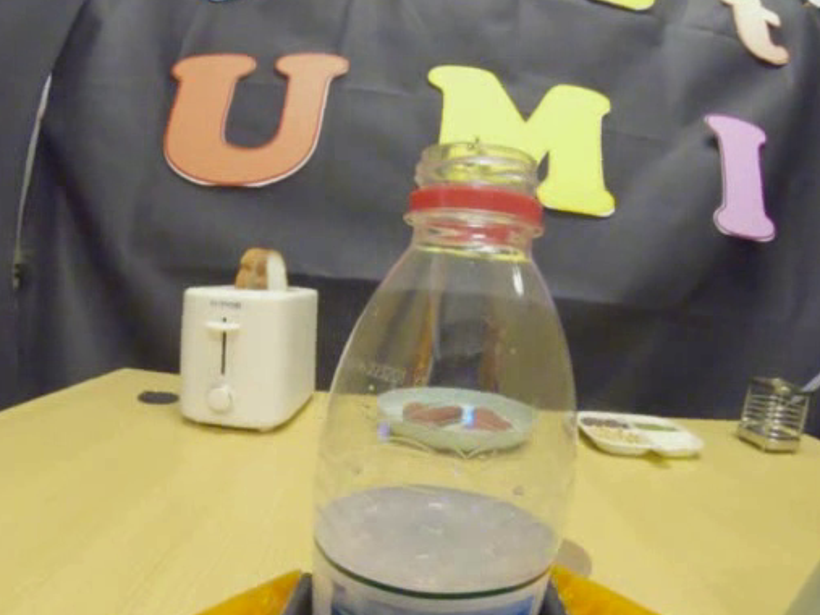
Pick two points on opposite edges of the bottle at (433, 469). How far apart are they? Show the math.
Real span ≈ 5.7 cm
Endpoints: (319, 458), (572, 484)
Span in pixels = √((572 − 319)² + (484 − 458)²) = 254 px
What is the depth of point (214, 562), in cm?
28.2
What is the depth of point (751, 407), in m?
0.68
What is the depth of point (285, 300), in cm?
52.4
